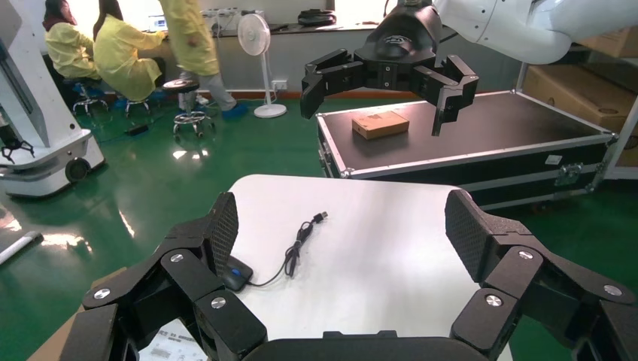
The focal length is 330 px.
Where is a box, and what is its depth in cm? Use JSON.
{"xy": [375, 125], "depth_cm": 161.7}
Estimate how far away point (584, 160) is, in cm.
151.1
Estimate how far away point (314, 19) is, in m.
3.320
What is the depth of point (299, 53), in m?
3.439
